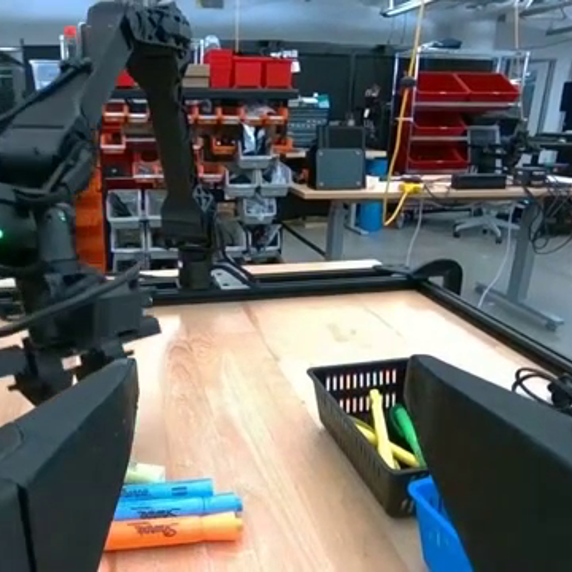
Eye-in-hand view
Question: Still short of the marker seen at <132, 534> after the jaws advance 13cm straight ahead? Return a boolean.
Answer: True

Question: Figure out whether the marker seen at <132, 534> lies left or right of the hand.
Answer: Left

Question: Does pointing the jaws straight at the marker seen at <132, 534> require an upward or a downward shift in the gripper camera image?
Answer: Down

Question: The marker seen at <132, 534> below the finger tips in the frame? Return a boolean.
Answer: True

